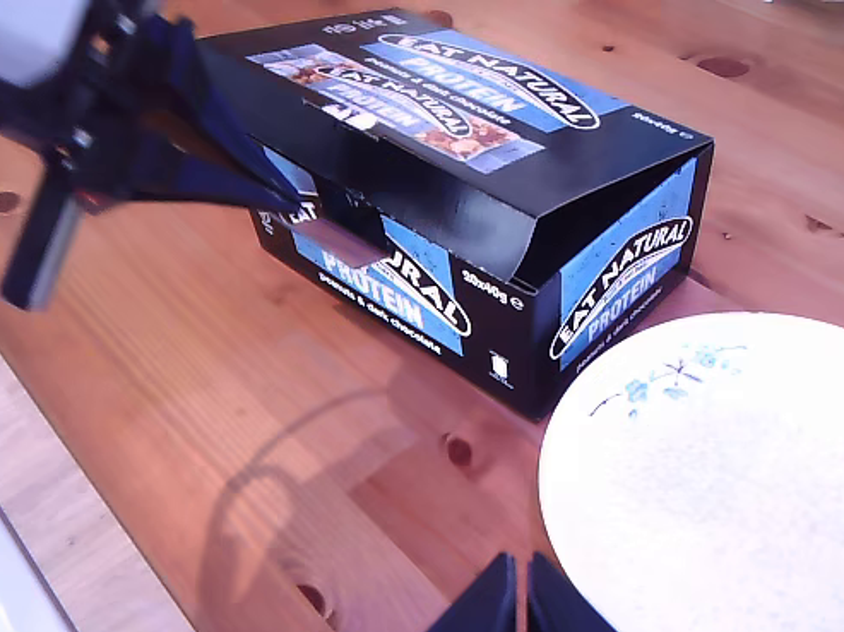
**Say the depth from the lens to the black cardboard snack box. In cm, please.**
32.0 centimetres.

